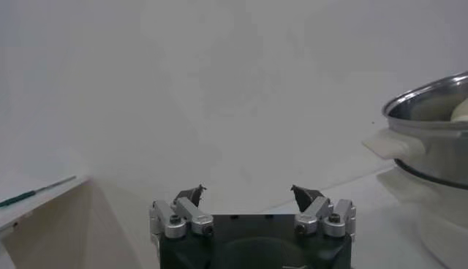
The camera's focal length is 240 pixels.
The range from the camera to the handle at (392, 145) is 0.303 m.
